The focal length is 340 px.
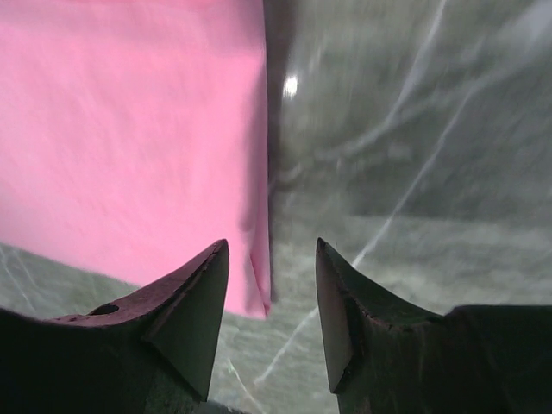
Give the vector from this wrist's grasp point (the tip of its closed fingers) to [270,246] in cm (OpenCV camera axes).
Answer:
(-0.2, 0.5, 4.4)

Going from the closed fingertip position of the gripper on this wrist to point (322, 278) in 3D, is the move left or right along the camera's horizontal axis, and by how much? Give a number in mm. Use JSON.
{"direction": "right", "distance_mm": 19}

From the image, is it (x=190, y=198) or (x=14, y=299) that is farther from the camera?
(x=14, y=299)

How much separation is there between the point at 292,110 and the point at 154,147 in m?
0.067

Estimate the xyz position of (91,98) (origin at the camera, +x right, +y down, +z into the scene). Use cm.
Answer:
(-8.4, -4.7, 14.8)

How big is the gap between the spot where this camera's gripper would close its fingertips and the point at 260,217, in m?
0.023

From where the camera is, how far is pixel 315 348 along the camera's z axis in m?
0.257

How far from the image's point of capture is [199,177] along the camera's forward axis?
0.159 meters

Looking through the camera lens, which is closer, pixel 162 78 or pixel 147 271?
pixel 162 78

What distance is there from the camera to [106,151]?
0.166m

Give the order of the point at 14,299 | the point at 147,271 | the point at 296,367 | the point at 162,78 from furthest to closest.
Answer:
the point at 14,299, the point at 296,367, the point at 147,271, the point at 162,78

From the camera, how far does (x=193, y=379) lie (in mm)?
93

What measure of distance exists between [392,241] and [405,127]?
61 mm

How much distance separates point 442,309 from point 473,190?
3.21 inches

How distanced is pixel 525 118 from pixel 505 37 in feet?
0.093

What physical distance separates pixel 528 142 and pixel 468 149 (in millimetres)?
18

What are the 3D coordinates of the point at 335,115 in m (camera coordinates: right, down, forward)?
(0.020, -0.035, 0.131)

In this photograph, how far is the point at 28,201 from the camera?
0.211 m

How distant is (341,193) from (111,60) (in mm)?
110

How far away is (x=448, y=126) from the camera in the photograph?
0.120m

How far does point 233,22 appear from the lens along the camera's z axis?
11.3cm

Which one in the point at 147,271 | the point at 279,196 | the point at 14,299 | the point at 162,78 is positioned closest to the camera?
the point at 162,78

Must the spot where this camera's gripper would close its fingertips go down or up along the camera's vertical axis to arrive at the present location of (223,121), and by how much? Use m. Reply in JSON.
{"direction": "up", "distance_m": 0.052}

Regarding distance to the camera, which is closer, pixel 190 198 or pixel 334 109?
pixel 334 109

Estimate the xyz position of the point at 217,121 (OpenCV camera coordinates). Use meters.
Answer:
(-0.026, -0.034, 0.137)

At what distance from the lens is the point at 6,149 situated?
18.4 centimetres

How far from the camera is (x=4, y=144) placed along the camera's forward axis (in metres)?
0.181
